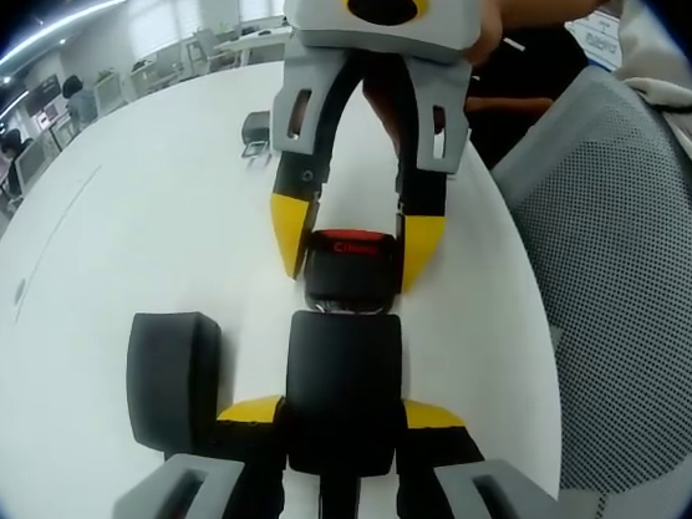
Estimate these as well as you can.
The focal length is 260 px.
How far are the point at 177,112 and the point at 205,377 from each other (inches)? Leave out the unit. 18
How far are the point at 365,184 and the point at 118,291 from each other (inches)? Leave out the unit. 9
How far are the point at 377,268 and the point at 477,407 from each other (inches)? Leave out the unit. 4
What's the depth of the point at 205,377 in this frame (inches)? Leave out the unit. 4
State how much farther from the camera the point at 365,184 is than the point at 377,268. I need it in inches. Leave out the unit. 3
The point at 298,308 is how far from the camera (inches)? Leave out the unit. 6
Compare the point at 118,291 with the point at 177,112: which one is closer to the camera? point at 118,291
